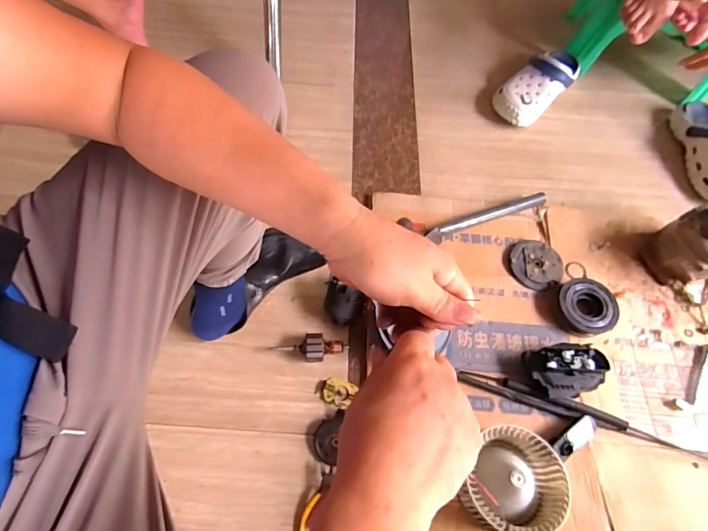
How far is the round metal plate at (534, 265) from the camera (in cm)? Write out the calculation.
Endpoints: (507, 266), (563, 266)
Actual size ≈ 11.0 cm
Apparent size = 563 - 507 = 56 px
Focal length ≈ 430 px
Distance from the camera = focal length × actual size / apparent size = 430 × 11.0 / 56 = 84.5 cm
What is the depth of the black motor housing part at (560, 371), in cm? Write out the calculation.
Endpoints: (523, 367), (610, 367)
Actual size ≈ 14.8 cm
Apparent size = 610 - 523 = 87 px
Distance from the camera = focal length × actual size / apparent size = 430 × 14.8 / 87 = 73.1 cm
